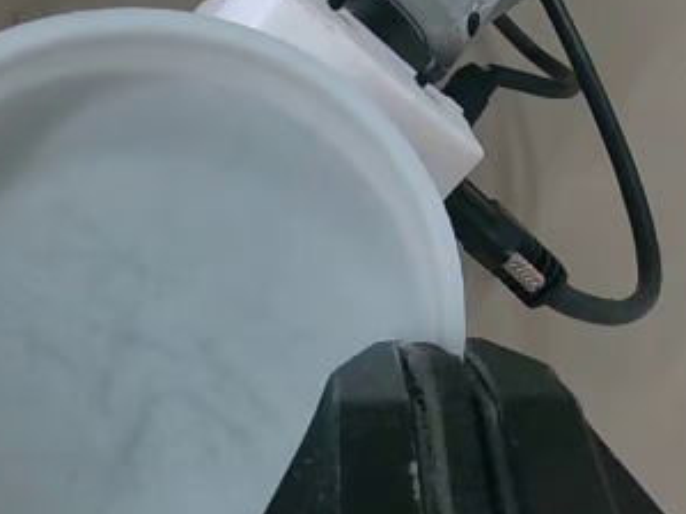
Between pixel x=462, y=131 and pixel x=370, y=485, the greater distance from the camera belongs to pixel x=462, y=131.
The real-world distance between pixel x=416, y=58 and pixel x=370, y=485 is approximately 16cm.
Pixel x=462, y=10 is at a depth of 21cm.
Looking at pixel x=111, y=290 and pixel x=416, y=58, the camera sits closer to pixel x=111, y=290.
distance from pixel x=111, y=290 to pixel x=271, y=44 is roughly 3cm
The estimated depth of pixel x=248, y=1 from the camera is 16cm.
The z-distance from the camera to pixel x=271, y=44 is 9cm.
